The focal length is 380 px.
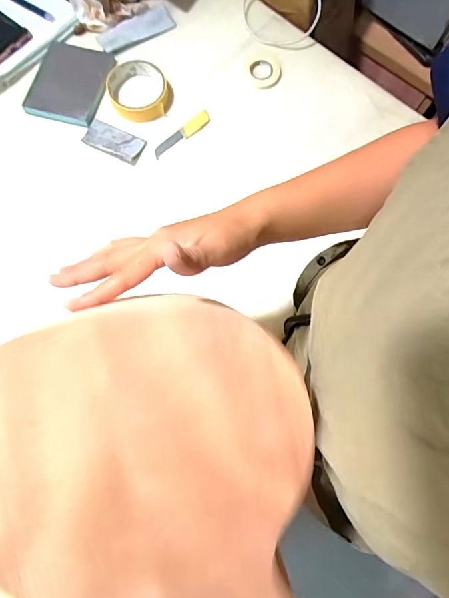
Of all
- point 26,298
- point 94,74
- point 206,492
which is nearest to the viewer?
point 206,492

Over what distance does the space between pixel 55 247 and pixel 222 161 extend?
0.967 ft

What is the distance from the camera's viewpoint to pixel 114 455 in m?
0.23

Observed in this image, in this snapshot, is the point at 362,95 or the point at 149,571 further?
the point at 362,95

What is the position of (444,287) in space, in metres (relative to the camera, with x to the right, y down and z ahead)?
(0.094, -0.005, 0.162)

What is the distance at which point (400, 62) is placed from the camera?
723 mm

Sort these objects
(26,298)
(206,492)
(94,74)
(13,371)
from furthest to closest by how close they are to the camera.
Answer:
1. (26,298)
2. (94,74)
3. (206,492)
4. (13,371)

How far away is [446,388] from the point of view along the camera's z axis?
15.4 centimetres

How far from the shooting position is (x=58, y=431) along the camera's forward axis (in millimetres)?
220

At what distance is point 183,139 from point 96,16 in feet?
0.77

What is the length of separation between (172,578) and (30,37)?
698 millimetres

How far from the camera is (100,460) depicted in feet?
0.74

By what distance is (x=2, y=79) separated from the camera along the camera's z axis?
1.815 feet

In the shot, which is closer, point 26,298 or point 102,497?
point 102,497

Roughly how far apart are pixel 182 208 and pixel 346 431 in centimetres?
44.6

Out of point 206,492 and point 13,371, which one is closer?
point 13,371

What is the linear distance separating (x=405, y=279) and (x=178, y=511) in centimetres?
19.2

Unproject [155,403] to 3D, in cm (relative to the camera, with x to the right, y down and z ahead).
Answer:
(-4.1, 6.2, 22.5)

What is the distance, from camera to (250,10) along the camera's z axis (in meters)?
0.57

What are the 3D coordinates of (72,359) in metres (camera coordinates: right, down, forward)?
(-0.087, 0.035, 0.218)

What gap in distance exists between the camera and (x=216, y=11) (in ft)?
1.85

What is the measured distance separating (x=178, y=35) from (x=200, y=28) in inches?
1.33

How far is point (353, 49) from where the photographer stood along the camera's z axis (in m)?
0.72
